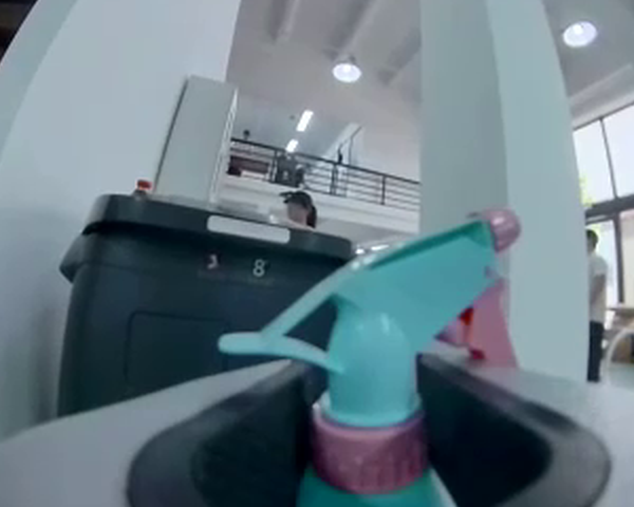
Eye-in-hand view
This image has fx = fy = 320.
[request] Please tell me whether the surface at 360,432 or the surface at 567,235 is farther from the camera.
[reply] Looks like the surface at 567,235.
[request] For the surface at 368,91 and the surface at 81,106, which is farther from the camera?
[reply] My answer is the surface at 368,91.
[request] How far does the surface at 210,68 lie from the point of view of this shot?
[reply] About 190.0 cm from the camera.
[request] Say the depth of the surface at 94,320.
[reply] About 46.2 cm.
